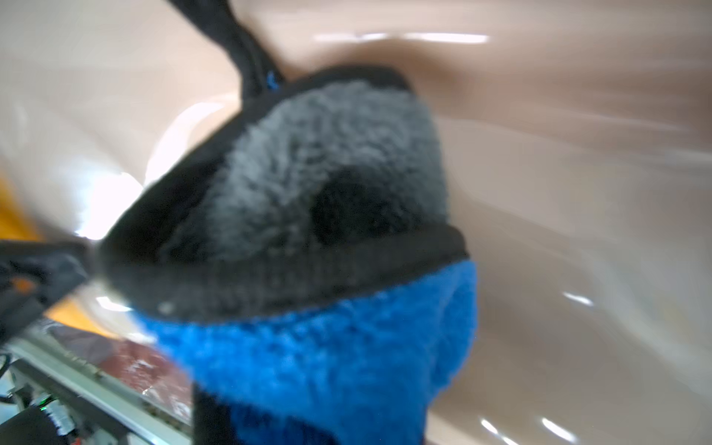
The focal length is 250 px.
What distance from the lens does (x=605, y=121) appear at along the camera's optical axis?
0.066 meters

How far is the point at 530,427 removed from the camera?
3.90 inches

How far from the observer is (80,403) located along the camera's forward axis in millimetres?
252

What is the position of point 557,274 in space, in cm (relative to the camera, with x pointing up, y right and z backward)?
(-1.7, 6.7, -8.1)

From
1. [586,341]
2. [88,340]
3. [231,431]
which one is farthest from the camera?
[88,340]

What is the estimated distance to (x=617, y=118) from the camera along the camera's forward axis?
0.066 meters

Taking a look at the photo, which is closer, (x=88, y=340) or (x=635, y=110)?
(x=635, y=110)

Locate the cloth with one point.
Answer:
(308, 230)

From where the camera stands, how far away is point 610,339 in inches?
3.19

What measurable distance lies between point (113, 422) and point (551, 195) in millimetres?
385

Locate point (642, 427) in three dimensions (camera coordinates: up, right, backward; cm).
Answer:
(-6.6, 9.9, -8.5)

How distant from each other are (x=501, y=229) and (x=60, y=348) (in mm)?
407

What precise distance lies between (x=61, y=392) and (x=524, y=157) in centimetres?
43.6

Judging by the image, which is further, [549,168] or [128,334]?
[128,334]

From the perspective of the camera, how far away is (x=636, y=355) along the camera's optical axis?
0.080 m

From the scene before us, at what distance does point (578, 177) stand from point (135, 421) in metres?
0.365

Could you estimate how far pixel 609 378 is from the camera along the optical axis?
0.276 feet

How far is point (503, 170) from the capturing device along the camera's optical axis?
0.249 ft
